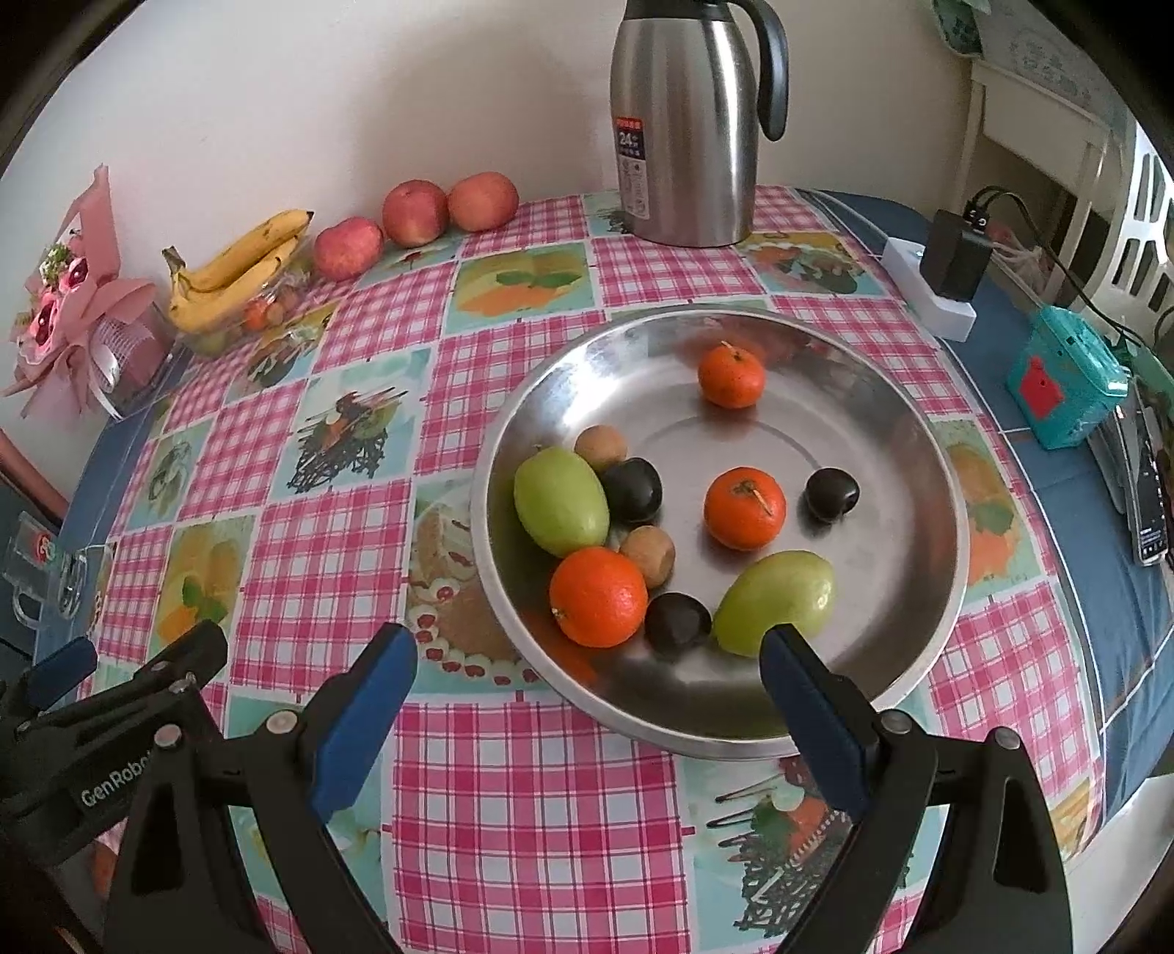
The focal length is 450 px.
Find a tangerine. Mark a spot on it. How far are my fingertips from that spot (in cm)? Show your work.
Where the fingertips would meet: pixel (589, 629), depth ≈ 12.9 cm
Tangerine: pixel (596, 588), depth ≈ 16.2 cm
Forward = object depth − fingertip depth = 16.2 − 12.9 = 3.3 cm
Right of the fingertips ≈ 0.3 cm
Down from the fingertips ≈ -0.6 cm
Distance = √(forward² + right² + down²) = √(3.3² + 0.3² + (-0.6)²) = 3.4 cm
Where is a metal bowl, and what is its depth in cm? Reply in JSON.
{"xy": [829, 409], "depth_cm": 22.5}
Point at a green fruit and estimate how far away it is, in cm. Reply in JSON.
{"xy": [792, 584], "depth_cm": 15.1}
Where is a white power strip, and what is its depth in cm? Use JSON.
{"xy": [947, 319], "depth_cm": 24.2}
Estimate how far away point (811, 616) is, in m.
0.15
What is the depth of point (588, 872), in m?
0.13
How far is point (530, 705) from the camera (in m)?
0.17
